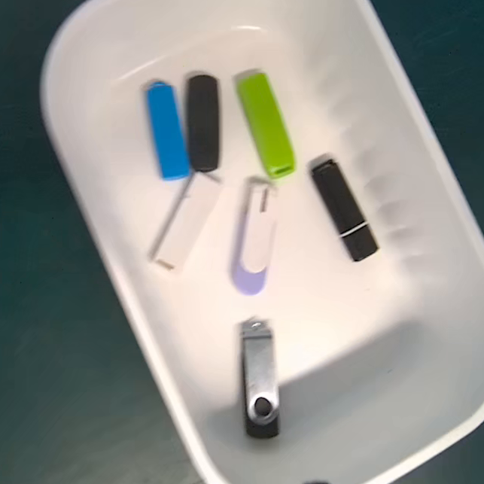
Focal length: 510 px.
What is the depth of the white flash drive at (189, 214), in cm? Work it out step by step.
Actual span ≈ 5.4 cm
Opposite edges: (164, 266), (209, 175)
Apparent span = √((209 − 164)² + (266 − 175)²) = 102 px
Depth = focal length × actual span / apparent span = 510 × 5.4 / 102 = 27.0 cm
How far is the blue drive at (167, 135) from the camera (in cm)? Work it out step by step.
Actual span ≈ 5.2 cm
Opposite edges: (157, 82), (176, 178)
Apparent span = √((176 − 157)² + (178 − 82)²) = 98 px
Depth = focal length × actual span / apparent span = 510 × 5.2 / 98 = 27.1 cm
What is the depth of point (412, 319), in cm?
29.0
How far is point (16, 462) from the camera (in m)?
0.271
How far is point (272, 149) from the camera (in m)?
0.289
